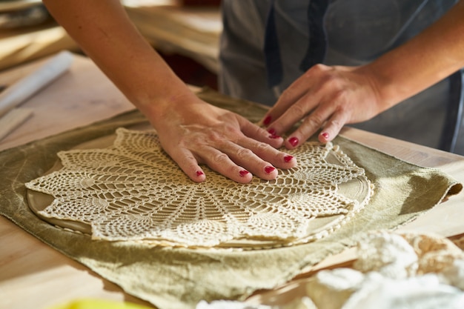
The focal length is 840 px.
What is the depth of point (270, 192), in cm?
83.3
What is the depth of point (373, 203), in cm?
80.9
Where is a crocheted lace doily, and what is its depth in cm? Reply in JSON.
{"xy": [198, 208], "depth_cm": 81.1}
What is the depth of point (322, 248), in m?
0.74
